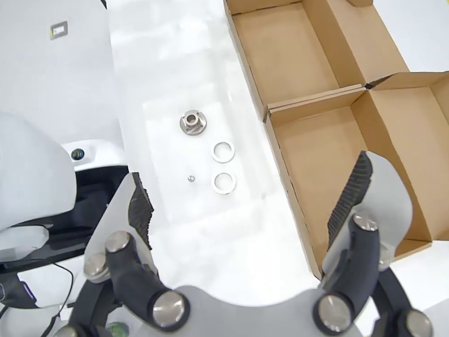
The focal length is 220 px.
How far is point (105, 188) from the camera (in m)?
0.850
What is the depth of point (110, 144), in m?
0.862
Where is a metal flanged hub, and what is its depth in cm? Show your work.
Position in the image: (192, 122)
Endpoints: (183, 132), (202, 113)
Size in the image = sqrt((202 - 183)^2 + (132 - 113)^2) = 27 px
Real size ≈ 5.6 cm
Depth = focal length * real size / size in the image = 220 * 5.6 / 27 = 45.6 cm
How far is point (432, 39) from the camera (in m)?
1.340
